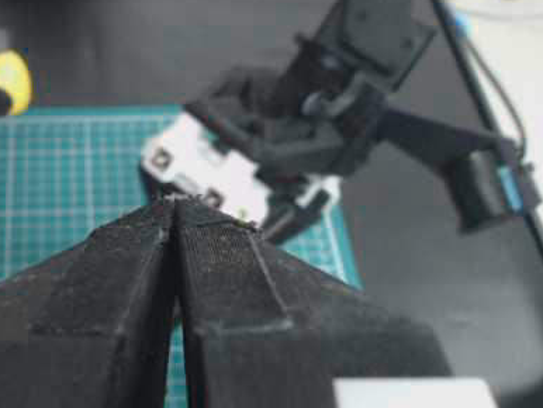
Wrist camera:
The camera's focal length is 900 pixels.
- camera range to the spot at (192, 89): 62.4 cm
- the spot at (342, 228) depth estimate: 56.7 cm
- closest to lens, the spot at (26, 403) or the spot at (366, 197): the spot at (26, 403)
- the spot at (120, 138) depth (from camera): 58.5 cm
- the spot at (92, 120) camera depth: 59.1 cm
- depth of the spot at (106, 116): 59.5 cm
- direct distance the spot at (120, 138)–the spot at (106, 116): 2.2 cm
